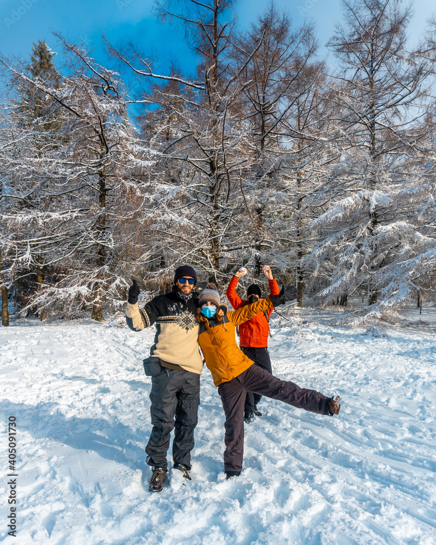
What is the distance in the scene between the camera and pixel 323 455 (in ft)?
9.84

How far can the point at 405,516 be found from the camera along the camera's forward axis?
2105 millimetres

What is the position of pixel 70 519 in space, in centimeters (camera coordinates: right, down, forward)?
(-111, 184, 212)

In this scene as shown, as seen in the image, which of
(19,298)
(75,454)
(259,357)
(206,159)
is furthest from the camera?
(19,298)

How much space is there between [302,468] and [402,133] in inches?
452

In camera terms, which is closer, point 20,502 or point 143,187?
point 20,502

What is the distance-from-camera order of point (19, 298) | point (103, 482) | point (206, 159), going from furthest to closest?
1. point (19, 298)
2. point (206, 159)
3. point (103, 482)

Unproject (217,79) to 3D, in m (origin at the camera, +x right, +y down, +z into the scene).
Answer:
(-0.01, -6.17, 9.06)

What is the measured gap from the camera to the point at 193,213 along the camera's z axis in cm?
871

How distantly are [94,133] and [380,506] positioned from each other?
12498 millimetres

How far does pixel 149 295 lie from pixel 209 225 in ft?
11.5

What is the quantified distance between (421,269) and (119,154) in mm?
10872

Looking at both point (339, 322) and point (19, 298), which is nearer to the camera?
point (339, 322)

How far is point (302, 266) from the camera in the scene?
39.6 feet

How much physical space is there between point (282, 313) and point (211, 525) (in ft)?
26.2

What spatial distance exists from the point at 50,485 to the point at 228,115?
9.09 metres

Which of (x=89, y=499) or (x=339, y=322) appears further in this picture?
(x=339, y=322)

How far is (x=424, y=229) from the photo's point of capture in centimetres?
1059

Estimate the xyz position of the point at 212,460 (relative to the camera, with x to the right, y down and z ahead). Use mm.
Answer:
(-60, 1967, 2971)

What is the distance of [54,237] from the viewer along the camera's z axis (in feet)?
37.6

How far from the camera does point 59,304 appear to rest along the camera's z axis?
35.8 ft

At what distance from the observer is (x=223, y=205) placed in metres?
8.93

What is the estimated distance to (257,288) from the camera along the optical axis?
4.15 meters
